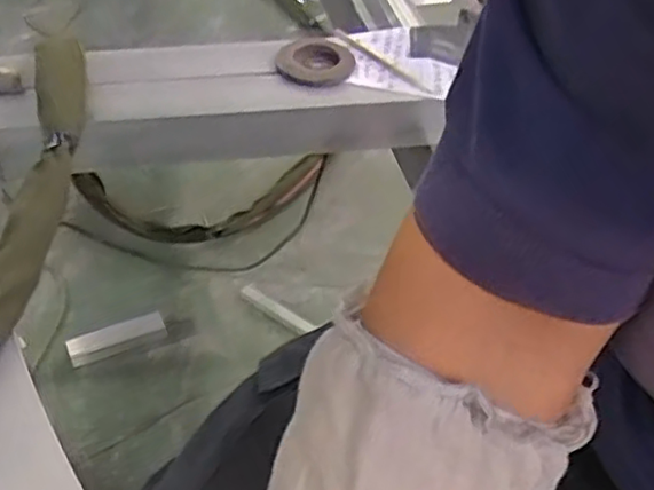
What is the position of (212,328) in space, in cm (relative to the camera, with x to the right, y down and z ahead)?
(-20.4, 14.8, 130.4)

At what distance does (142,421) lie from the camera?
1.178 metres

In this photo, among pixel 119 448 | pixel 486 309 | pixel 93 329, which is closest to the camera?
pixel 486 309

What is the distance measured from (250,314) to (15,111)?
0.621 meters

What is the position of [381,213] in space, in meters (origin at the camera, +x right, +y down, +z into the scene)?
(0.116, -0.066, 1.557)

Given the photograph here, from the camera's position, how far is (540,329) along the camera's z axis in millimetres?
270

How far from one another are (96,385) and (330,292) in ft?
1.507

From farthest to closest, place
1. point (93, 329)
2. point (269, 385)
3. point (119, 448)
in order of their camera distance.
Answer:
point (93, 329), point (119, 448), point (269, 385)

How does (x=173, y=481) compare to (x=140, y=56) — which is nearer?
(x=173, y=481)

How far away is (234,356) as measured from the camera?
4.182 ft

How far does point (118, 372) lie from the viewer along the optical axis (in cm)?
123.7

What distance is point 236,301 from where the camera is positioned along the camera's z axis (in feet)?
4.476

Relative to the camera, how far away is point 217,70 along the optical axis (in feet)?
2.914

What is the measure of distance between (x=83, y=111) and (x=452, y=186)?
629 millimetres

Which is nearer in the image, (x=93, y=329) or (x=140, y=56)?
(x=140, y=56)

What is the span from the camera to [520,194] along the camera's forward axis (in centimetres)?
23.5

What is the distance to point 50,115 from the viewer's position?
753 mm

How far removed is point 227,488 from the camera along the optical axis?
48.7 centimetres

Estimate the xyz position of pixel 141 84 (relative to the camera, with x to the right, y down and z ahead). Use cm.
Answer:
(-21.6, -18.7, 85.3)

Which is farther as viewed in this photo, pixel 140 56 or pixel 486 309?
pixel 140 56

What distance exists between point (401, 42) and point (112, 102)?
1.222 feet

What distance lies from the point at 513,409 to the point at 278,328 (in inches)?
41.75

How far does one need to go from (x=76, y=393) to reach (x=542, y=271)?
1.097 metres
